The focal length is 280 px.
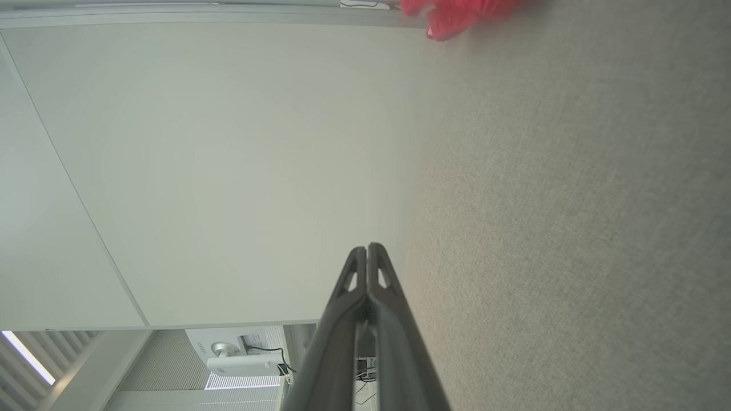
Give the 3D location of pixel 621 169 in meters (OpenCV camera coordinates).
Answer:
(0.115, -0.016, 0.124)

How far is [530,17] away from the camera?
0.176m

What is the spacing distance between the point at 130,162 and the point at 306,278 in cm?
57.5

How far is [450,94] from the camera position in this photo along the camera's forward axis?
30.8 centimetres

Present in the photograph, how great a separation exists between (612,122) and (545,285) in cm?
9.7

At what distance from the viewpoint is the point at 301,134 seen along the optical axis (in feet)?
2.358

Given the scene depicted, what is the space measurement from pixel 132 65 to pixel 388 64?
0.580m

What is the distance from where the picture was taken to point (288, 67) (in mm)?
638

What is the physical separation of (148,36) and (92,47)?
0.131 meters

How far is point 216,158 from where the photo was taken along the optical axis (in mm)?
727

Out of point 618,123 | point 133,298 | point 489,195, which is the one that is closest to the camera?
point 618,123

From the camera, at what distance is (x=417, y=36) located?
632 millimetres

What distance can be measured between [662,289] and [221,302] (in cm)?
104.7

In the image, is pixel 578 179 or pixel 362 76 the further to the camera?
pixel 362 76

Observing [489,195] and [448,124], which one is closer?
[489,195]

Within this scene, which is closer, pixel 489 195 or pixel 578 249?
pixel 578 249

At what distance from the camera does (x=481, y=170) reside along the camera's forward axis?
236 mm

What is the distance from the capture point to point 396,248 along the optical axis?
0.881 m

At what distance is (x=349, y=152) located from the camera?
2.453 feet

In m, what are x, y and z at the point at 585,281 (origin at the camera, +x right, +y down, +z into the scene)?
(0.114, 0.040, 0.143)

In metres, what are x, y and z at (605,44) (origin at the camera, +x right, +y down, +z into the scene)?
(0.113, -0.076, 0.128)

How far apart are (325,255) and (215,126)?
46.8 centimetres

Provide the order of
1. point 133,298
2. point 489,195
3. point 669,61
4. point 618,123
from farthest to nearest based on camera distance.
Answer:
1. point 133,298
2. point 489,195
3. point 618,123
4. point 669,61
